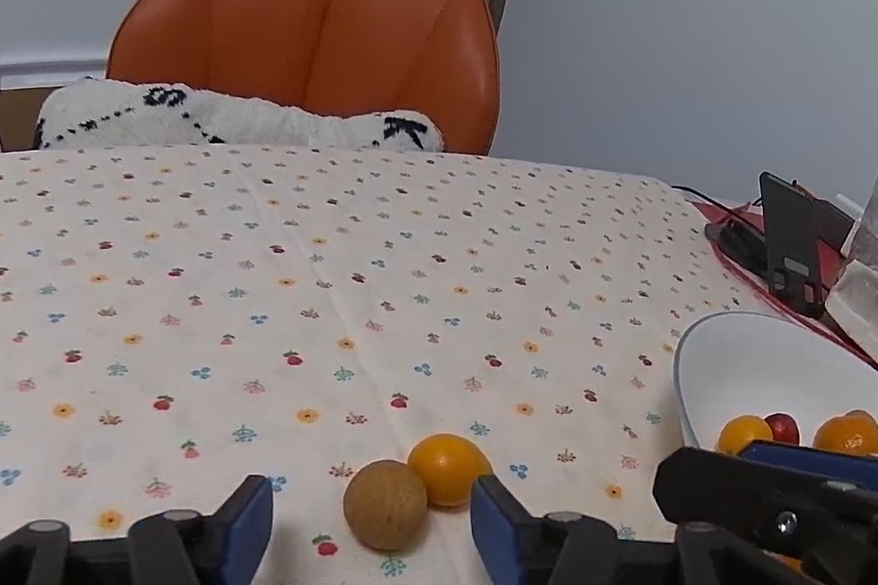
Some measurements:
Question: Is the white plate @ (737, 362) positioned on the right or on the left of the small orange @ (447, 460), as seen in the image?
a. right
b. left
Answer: a.

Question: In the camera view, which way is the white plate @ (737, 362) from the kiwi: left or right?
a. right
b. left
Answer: a.

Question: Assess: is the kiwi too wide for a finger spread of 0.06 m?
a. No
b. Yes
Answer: a.

